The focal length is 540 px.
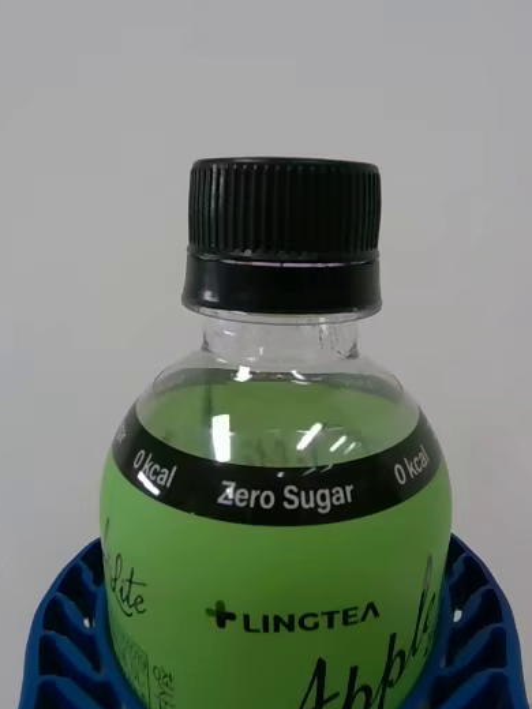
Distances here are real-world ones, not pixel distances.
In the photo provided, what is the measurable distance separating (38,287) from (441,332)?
255mm

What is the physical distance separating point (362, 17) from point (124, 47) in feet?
0.482

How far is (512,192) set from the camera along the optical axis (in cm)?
29.8

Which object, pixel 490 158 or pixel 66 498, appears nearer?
pixel 490 158

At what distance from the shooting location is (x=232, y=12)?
0.322 metres

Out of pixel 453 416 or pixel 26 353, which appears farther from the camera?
pixel 26 353

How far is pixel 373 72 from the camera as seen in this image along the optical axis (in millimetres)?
312

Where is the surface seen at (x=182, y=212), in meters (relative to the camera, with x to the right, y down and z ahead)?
(-0.052, -0.088, 0.332)

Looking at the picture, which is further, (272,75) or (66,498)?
(66,498)

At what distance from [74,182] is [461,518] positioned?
31.2 centimetres

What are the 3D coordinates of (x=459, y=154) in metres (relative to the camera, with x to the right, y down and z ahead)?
(0.109, -0.113, 0.299)

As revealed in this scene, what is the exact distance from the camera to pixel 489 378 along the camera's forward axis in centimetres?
30.0

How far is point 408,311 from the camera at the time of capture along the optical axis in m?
0.306

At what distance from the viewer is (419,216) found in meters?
0.303

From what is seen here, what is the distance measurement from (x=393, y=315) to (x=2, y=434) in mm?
276

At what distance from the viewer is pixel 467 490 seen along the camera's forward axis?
0.995 feet

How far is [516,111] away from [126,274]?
0.813 ft

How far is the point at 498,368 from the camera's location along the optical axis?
299mm

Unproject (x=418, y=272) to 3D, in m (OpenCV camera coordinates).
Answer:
(0.087, -0.047, 0.305)

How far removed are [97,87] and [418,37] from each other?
0.649ft

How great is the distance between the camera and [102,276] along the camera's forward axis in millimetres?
340
